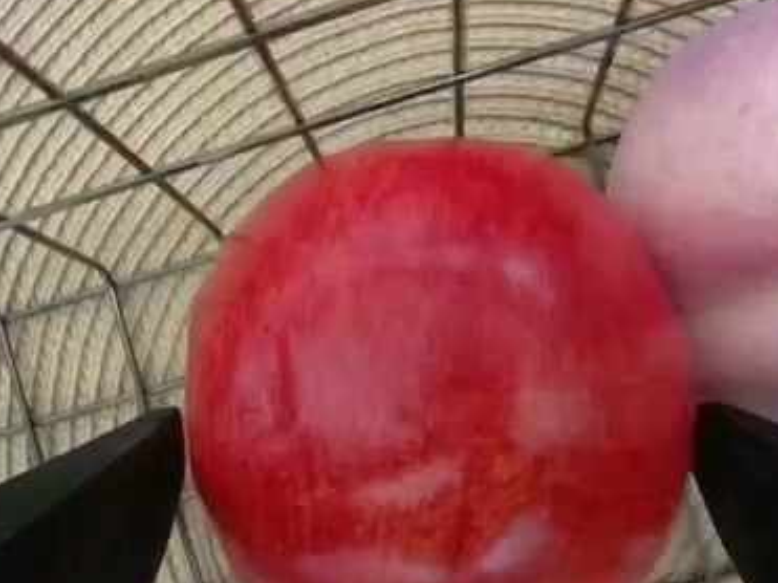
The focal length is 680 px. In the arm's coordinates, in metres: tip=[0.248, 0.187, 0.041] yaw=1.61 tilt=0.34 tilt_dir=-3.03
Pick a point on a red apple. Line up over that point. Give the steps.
Red apple: at (433, 386)
Spot straight below the gripper: (437, 438)
Gap right in the picture ≈ -0.003 m
Gap up in the picture ≈ 0.011 m
Picture right, in the arm's axes = (cos(yaw), sin(yaw)) = (cos(1.61), sin(1.61)) = (-0.039, 0.999)
Picture up, in the arm's axes = (-sin(yaw), cos(yaw)) = (-0.999, -0.039)
Move = gap right × picture right + gap up × picture up = -0.003 × (-0.039, 0.999) + 0.011 × (-0.999, -0.039) = (-0.011, -0.003) m
Goal = tip + move = (0.248, 0.187) + (-0.011, -0.003) = (0.237, 0.184) m
Distance to move = √((-0.011)² + (-0.003)²) = 0.011 m
Lined up before the move (within 0.02 m)? 0.011 < 0.02, so yes
